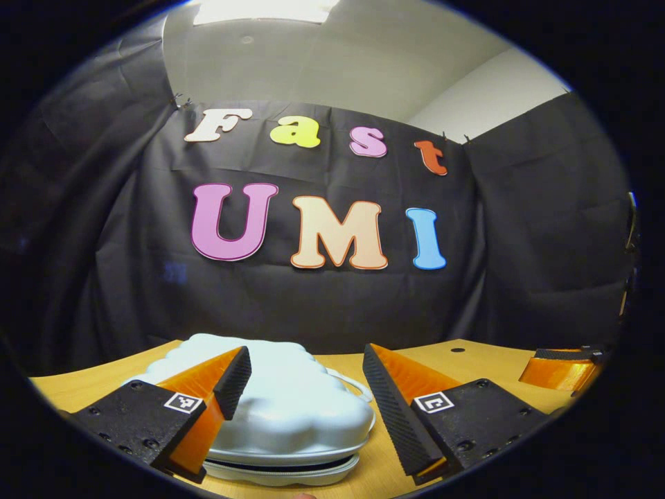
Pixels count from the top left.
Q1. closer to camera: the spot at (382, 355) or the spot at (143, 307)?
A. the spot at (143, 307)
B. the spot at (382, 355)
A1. B

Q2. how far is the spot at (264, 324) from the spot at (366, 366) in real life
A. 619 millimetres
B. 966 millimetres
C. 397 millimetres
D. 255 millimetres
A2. A

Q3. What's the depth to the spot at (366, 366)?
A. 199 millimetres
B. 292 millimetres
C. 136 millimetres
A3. C

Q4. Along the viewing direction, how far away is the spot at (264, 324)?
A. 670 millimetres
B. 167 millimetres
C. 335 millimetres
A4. A

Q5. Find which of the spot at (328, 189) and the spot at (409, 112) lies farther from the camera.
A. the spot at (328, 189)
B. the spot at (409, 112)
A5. B

